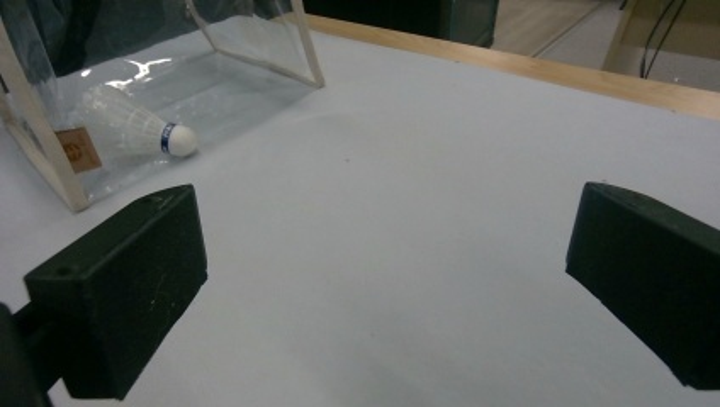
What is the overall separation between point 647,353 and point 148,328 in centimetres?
20.1

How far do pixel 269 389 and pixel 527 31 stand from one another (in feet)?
8.554

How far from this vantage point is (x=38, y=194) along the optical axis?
11.45 inches

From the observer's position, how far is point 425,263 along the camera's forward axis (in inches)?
8.40

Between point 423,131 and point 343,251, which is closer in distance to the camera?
point 343,251

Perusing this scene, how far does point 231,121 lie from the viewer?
34.9 cm

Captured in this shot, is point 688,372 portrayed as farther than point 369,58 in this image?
No

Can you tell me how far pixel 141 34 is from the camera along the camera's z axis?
0.451 meters

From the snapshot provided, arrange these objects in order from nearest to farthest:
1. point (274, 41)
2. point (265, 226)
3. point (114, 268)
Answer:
1. point (114, 268)
2. point (265, 226)
3. point (274, 41)

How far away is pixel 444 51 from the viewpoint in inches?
18.76

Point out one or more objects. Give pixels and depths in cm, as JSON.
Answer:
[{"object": "shuttlecock", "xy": [136, 128], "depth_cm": 28.9}]

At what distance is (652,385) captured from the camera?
15.6 centimetres

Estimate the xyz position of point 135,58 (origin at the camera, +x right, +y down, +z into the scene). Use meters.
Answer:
(-0.305, -0.197, 0.498)

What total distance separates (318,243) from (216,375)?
0.297ft

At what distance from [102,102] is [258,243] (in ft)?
0.580

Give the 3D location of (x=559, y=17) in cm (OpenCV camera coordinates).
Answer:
(129.0, -119.7, 236.2)

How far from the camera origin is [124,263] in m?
0.063

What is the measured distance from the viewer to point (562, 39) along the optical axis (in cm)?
211.6
